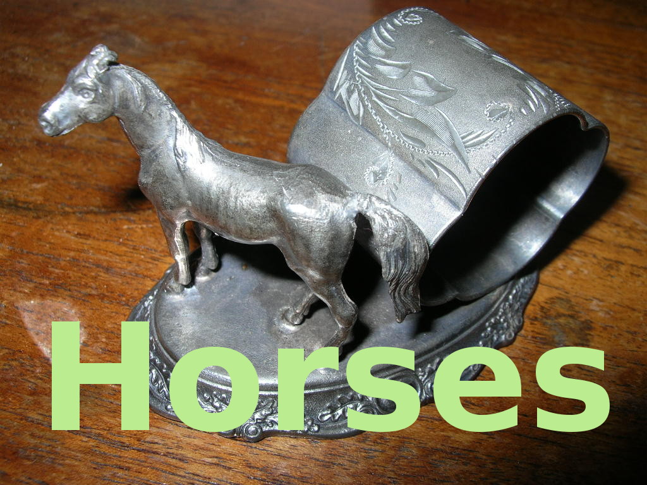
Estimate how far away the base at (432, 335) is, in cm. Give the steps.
Edge pixels: (131, 317), (516, 337)
Actual span ≈ 8.3 cm
Span in the image = sqrt((516 - 131)^2 + (337 - 317)^2) = 386 px
Focal length ≈ 670 px
Distance = focal length * actual span / span in the image = 670 * 8.3 / 386 = 14.4 cm
